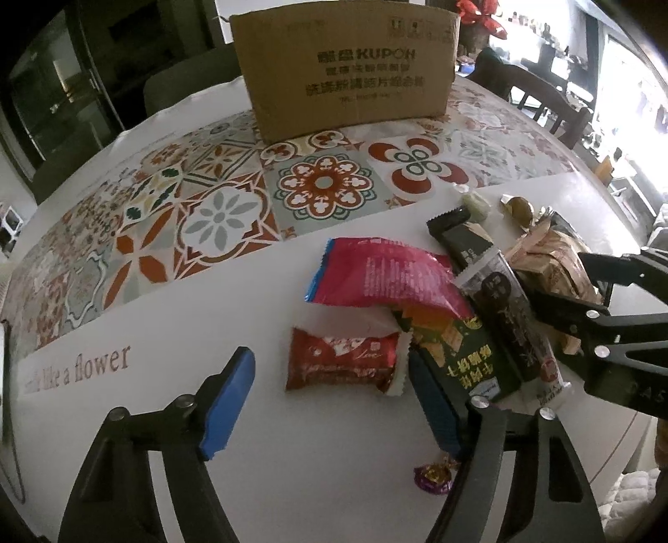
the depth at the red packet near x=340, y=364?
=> 11.3 centimetres
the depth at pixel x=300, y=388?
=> 12.4 centimetres
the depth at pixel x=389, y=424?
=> 11.2 centimetres
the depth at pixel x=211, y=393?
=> 7.2 centimetres
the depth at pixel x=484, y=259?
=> 12.5 centimetres
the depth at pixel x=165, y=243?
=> 18.5 centimetres
